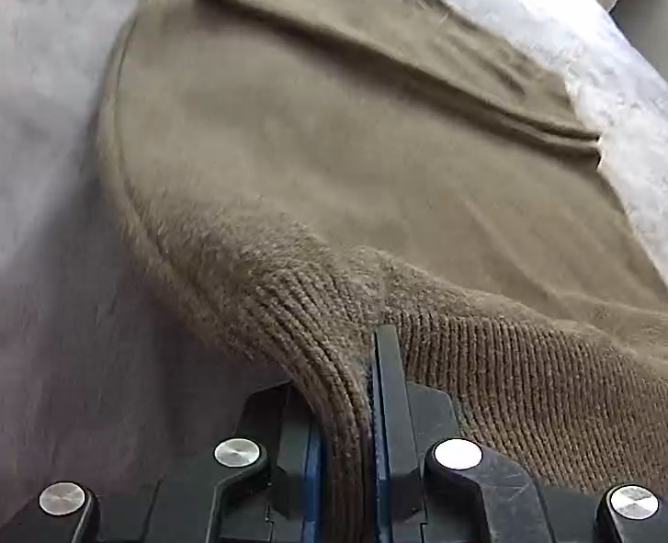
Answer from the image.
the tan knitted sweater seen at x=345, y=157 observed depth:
29cm
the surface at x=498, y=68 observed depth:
49cm
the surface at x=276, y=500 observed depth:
8cm
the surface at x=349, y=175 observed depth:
29cm
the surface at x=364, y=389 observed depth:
10cm
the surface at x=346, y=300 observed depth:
13cm
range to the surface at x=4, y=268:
16cm
